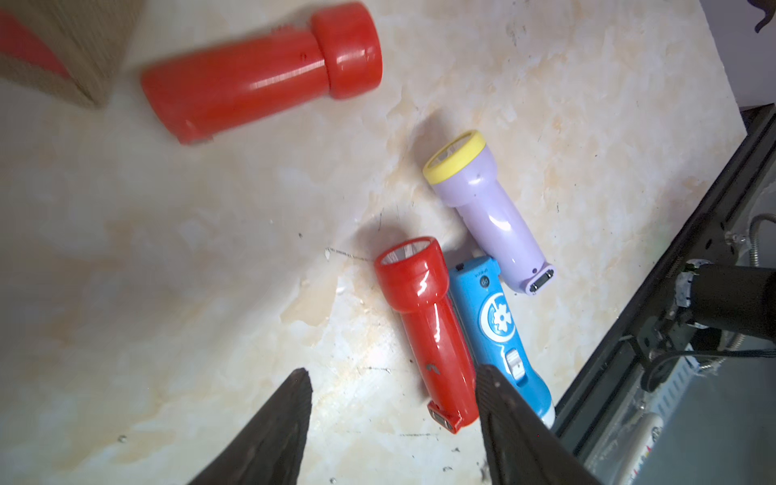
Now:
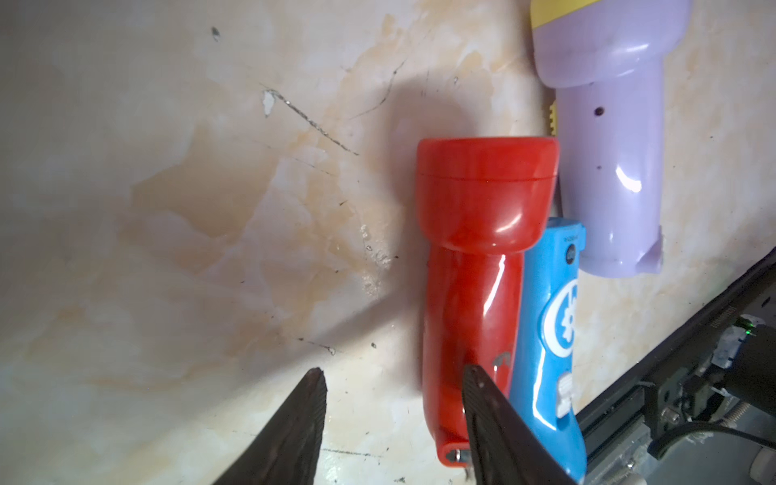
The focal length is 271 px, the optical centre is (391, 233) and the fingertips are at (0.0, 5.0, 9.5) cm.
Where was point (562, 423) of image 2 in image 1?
[522, 382]
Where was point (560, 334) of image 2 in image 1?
[496, 328]
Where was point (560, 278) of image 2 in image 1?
[481, 297]
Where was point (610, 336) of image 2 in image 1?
[578, 310]
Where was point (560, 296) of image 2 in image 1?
[485, 307]
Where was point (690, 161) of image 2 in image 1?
[586, 176]
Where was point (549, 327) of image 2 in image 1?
[486, 327]
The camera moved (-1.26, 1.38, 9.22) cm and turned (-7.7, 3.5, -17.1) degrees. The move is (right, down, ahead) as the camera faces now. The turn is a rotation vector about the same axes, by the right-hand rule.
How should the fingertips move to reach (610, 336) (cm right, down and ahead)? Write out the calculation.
Same point in image 1: (578, 310)
Lens distortion: small
Without the rotation = (578, 310) rotated by (7.7, -3.5, 17.1) degrees = (525, 315)
Disparity in x = 525 − 610 = -85 px
Pixels from centre = 525 − 391 = 134 px
Depth = (focal length × move right − pixels from centre × move ahead) ÷ disparity = (271 × (-1.26) − 134 × 9.22) ÷ (-85) = (-341.46 − 1235.48) ÷ (-85) = -1576.94 ÷ (-85) = 18.6 cm
Right of the camera ≈ 15.0 cm
Down from the camera ≈ 6.7 cm
From the fingertips = (right, down, depth) − fingertips = (15.0, 6.7, 18.6) − (0.0, 5.0, 9.5) = (15.0, 1.7, 9.1) cm
If I closed now, would that point be between the fingertips? no
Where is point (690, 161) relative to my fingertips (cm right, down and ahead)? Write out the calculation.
Same point in image 1: (586, 176)
Lens distortion: small
Without the rotation = (586, 176) rotated by (7.7, -3.5, 17.1) degrees = (579, 198)
Disparity in x = 579 − 690 = -111 px
Pixels from centre = 579 − 391 = 188 px
Depth = (focal length × move right − pixels from centre × move ahead) ÷ disparity = (271 × (-1.26) − 188 × 9.22) ÷ (-111) = (-341.46 − 1733.36) ÷ (-111) = -2074.82 ÷ (-111) = 18.7 cm
Right of the camera ≈ 20.7 cm
Down from the camera ≈ -4.6 cm
From the fingertips = (right, down, depth) − fingertips = (20.7, -4.6, 18.7) − (0.0, 5.0, 9.5) = (20.7, -9.6, 9.2) cm
If I closed now, would that point be between the fingertips? no
